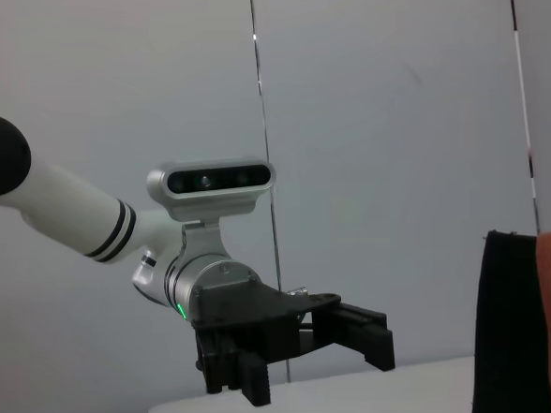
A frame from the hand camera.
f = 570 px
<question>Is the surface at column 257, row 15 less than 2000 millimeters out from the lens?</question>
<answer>yes</answer>
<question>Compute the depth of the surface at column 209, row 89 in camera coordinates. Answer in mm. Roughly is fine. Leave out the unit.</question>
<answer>839</answer>
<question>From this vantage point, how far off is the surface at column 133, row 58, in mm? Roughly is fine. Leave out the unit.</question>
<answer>827</answer>
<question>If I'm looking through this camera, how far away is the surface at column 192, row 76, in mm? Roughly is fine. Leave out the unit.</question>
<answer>836</answer>
